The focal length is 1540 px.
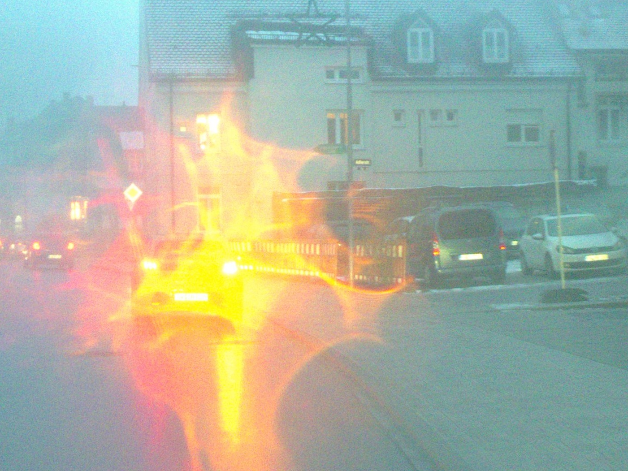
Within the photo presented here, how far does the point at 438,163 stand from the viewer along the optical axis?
56708 millimetres

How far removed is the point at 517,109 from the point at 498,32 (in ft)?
9.75

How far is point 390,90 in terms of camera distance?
185 feet

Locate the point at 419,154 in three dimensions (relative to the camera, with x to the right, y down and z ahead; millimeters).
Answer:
(3890, -2973, 56635)

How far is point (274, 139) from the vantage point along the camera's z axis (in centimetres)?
5528

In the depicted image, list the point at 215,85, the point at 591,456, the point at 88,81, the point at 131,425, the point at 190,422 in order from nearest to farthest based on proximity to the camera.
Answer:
the point at 591,456 → the point at 131,425 → the point at 190,422 → the point at 215,85 → the point at 88,81

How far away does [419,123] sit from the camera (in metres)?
56.7

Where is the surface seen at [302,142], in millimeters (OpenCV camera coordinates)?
(-403, -3353, 55562)

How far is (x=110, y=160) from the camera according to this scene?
213ft

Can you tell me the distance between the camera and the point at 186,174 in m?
65.3

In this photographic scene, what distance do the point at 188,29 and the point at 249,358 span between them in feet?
116

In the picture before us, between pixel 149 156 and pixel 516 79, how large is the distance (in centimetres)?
1677

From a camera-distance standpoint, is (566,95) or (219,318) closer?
(219,318)

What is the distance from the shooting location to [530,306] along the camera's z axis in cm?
2510

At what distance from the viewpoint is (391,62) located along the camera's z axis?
56851 millimetres

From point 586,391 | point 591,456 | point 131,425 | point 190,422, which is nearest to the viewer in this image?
point 591,456

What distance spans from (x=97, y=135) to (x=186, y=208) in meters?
4.83

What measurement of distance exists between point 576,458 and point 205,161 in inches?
1821

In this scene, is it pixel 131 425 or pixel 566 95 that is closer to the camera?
pixel 131 425

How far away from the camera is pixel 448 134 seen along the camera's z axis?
56.8 metres

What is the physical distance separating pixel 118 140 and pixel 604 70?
20.4 metres

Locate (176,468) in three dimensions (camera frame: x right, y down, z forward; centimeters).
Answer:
(-87, 147, 975)

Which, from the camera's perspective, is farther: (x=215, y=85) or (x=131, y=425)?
(x=215, y=85)
